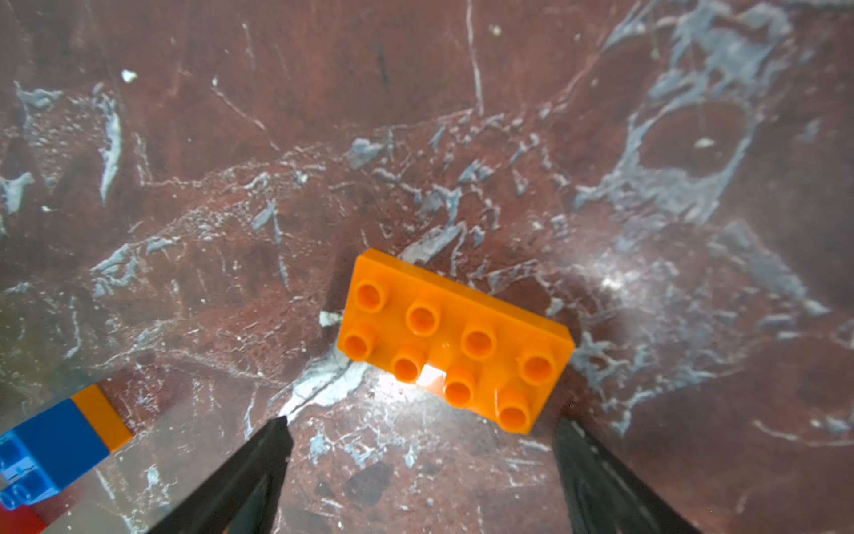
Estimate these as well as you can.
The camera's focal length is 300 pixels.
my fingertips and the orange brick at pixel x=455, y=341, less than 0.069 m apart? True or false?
True.
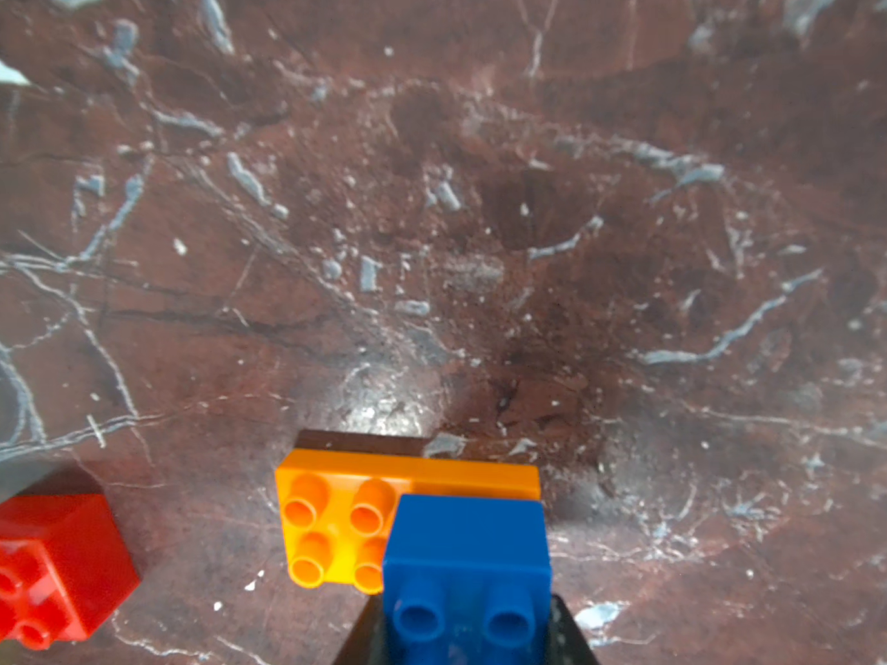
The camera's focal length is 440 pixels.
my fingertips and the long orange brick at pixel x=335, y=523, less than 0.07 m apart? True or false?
True.
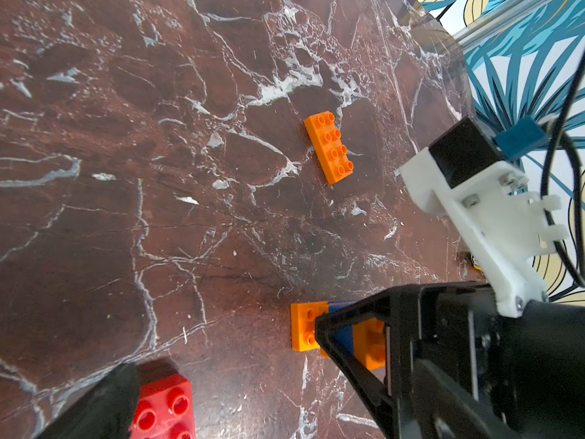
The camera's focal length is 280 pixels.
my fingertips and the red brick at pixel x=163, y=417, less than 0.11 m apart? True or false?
True.
